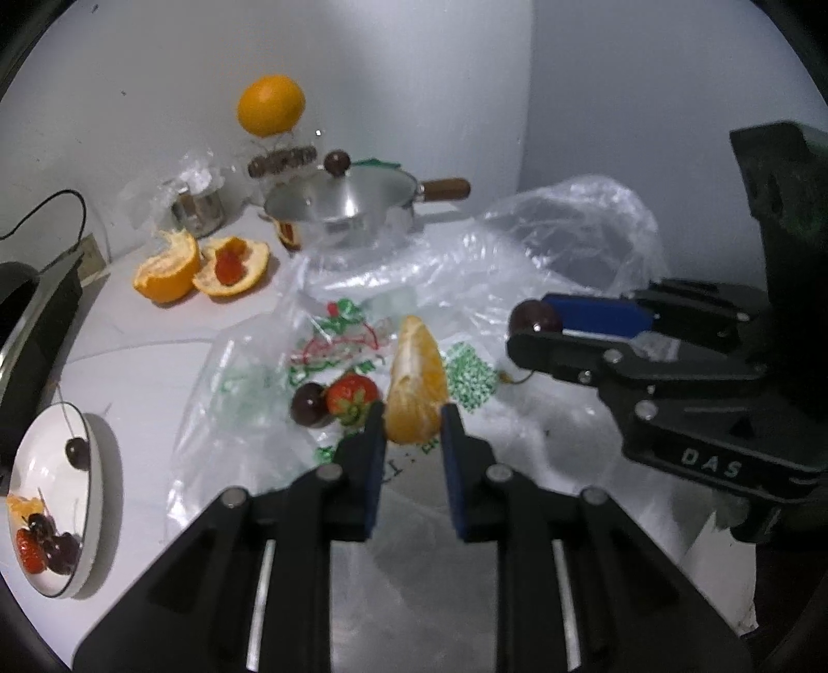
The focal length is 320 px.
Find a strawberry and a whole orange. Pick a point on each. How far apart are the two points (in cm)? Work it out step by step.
Strawberry: pixel (349, 398), depth: about 17.7 cm
Whole orange: pixel (271, 106), depth: about 29.0 cm
Gap across the image: about 34.9 cm
Depth gap = 29.0 - 17.7 = 11.3 cm
Distance = sqrt(gap across the image^2 + depth gap^2) = sqrt(34.9^2 + 11.3^2) = 36.7 cm
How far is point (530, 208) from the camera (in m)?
0.183
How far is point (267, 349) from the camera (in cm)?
17.1
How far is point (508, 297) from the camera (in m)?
0.224
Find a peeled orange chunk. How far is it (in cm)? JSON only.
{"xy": [418, 393], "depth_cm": 11.8}
